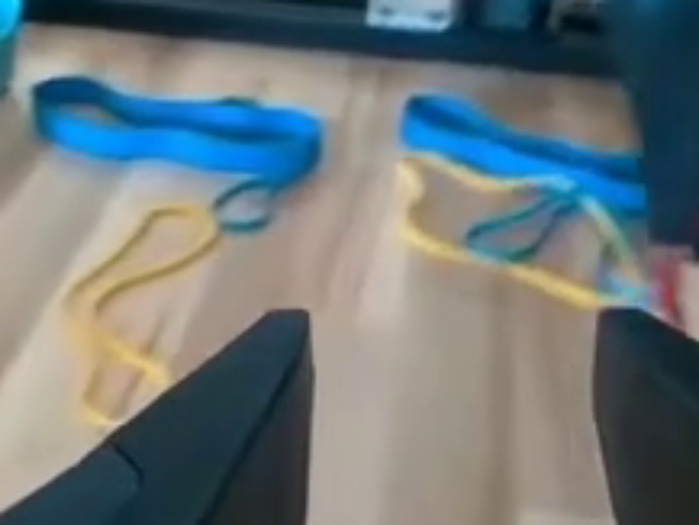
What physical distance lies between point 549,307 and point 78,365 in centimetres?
18.3

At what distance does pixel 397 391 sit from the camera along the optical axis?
376 millimetres

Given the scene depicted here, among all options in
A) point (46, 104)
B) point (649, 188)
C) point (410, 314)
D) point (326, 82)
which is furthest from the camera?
point (326, 82)

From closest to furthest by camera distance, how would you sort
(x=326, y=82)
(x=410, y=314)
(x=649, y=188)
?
(x=649, y=188) → (x=410, y=314) → (x=326, y=82)

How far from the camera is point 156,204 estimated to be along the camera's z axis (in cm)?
47.0

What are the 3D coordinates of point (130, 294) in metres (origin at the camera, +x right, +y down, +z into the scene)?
(-0.086, 0.012, 0.414)

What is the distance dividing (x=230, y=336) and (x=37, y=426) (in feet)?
0.258

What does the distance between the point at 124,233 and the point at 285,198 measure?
0.076m

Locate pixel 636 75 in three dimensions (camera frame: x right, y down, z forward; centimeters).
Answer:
(4.5, -2.9, 16.1)

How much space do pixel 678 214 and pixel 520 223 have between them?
0.332 metres

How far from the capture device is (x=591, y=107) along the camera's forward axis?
579 millimetres

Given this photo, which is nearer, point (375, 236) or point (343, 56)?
point (375, 236)

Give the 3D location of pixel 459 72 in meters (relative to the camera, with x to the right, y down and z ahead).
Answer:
(0.064, -0.112, 0.606)

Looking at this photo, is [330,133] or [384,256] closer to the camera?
[384,256]

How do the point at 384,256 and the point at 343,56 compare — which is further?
the point at 343,56

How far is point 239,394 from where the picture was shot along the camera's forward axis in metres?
0.084

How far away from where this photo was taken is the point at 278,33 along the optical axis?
62.2 centimetres

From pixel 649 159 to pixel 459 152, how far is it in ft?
1.202

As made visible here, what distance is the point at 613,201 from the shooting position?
48.3 cm

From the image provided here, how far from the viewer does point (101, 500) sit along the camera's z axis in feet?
0.219

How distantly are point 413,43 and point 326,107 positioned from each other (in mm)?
86

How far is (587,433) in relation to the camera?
36.4cm

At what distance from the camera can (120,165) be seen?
19.52 inches
